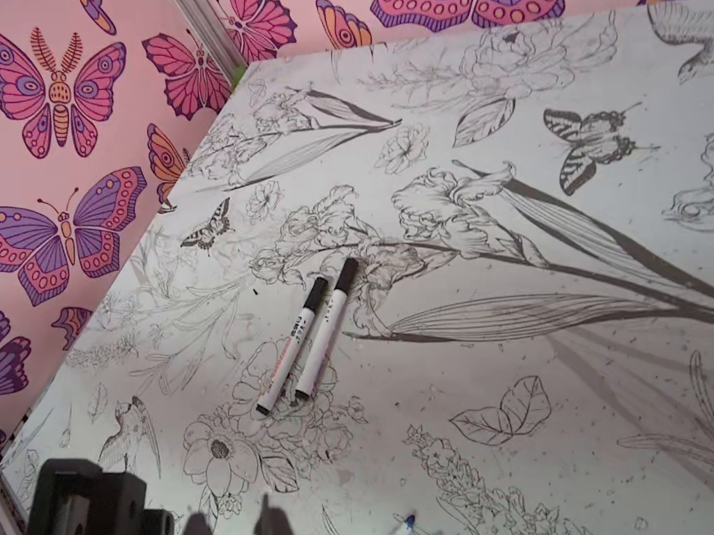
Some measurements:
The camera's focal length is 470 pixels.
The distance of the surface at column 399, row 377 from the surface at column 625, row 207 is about 8.1 inches.
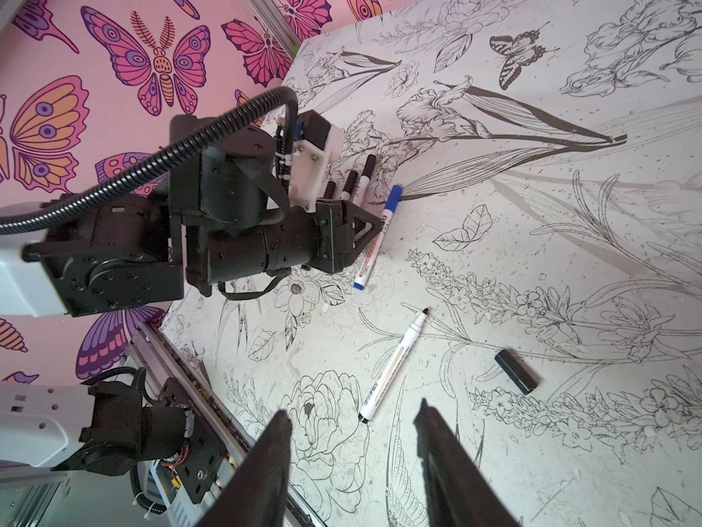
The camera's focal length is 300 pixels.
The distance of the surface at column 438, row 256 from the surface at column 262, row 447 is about 11.2 inches.
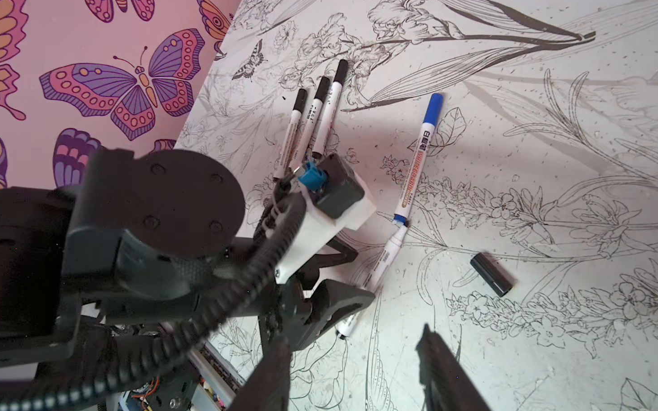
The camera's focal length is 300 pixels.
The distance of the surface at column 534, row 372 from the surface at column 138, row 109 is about 29.2 inches.
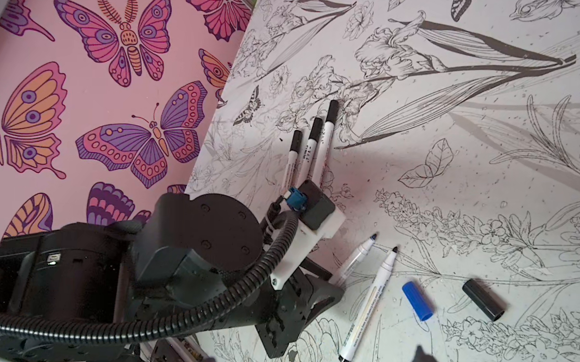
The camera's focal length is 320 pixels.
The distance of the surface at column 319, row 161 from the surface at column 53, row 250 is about 12.4 inches.
